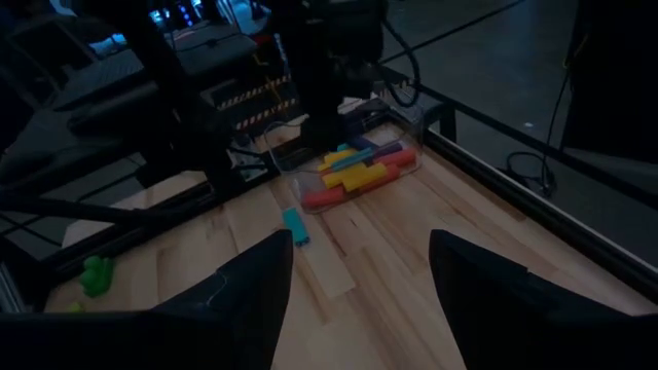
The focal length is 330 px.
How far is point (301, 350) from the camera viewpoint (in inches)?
15.89

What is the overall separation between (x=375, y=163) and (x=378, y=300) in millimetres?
245

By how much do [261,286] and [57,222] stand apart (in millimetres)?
864

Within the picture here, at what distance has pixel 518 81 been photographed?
2.265m

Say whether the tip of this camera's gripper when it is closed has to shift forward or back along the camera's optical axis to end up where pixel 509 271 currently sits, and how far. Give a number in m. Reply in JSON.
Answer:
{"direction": "back", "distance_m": 0.033}

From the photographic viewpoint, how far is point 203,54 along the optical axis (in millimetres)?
944

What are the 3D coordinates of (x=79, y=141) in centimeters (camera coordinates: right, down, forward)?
(-67.4, -12.2, 88.9)

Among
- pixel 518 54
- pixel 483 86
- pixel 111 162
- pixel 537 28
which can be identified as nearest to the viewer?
pixel 111 162

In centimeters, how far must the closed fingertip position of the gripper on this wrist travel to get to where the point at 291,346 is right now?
35.4

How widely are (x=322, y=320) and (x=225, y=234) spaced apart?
0.252 m

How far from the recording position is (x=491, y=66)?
2508 mm

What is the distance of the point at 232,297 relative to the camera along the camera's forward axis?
6.4cm

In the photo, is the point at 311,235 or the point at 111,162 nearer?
the point at 311,235

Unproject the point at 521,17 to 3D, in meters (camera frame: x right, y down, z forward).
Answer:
(1.722, -1.530, 3.012)

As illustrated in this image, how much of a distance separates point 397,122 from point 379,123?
3.8 centimetres

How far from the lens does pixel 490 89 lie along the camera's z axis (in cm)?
227.9

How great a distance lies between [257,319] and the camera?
0.072 meters

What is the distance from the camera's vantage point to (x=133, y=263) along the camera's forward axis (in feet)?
1.943

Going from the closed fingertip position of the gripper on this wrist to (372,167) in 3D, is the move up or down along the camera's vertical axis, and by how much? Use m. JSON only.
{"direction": "up", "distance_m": 0.052}

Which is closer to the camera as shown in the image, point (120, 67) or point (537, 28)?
point (120, 67)

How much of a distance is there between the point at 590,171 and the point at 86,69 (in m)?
2.040

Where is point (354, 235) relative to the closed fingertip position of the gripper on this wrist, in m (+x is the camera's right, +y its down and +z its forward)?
(0.024, 0.057, 0.407)

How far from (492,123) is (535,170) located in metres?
0.443

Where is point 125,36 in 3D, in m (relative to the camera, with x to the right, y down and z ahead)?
(-0.287, -0.210, 0.464)

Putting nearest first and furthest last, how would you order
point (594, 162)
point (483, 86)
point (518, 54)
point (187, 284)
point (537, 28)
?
point (187, 284) < point (594, 162) < point (483, 86) < point (518, 54) < point (537, 28)

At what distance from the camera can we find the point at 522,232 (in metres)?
0.448
